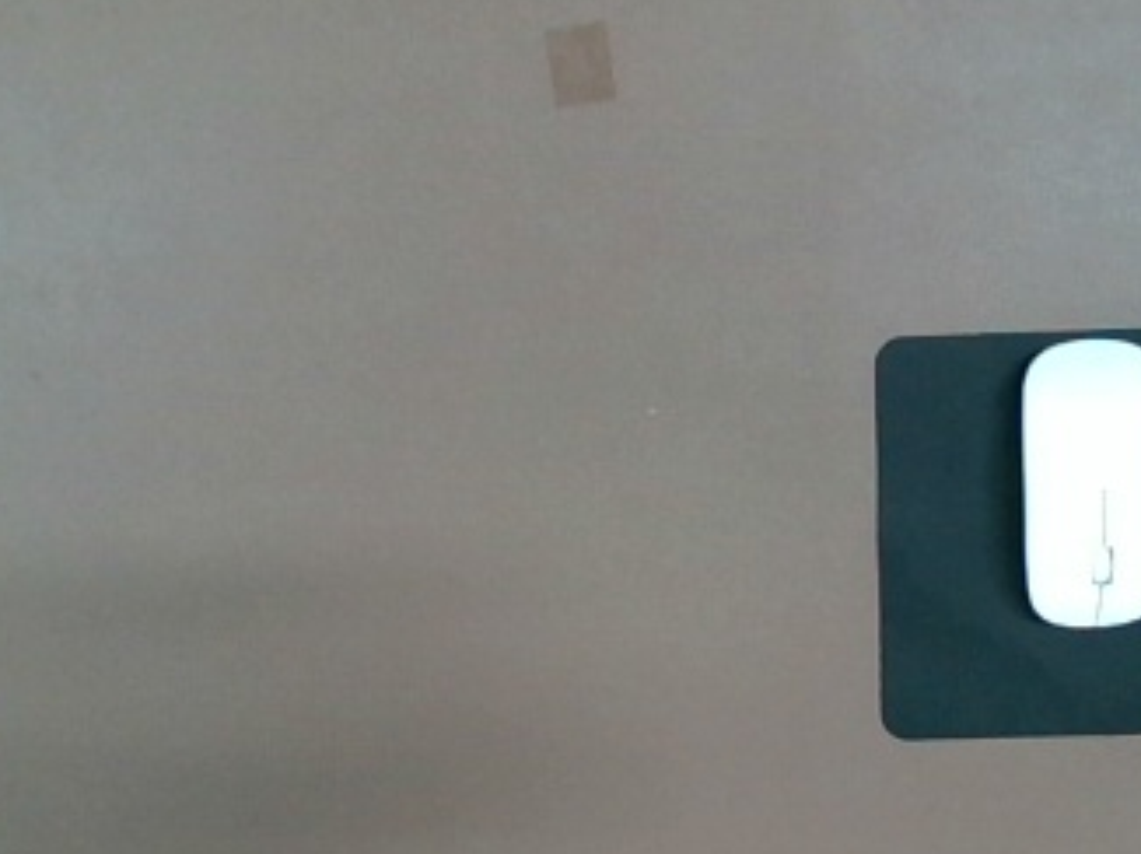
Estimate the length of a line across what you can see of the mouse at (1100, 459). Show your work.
True span ≈ 11.3 cm
Opposite edges: (1100, 341), (1100, 628)
Span in pixels = 628 - 341 = 287 px
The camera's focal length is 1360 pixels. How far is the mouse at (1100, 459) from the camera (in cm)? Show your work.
Depth = focal length · true span / span in pixels = 1360 · 11.3 / 287 = 53.5 cm
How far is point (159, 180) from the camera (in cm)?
53.7
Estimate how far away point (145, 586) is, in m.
0.56
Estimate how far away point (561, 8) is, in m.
0.52
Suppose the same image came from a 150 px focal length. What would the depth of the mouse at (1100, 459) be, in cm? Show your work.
Depth = focal length · true span / span in pixels = 150 · 11.3 / 287 = 5.9 cm
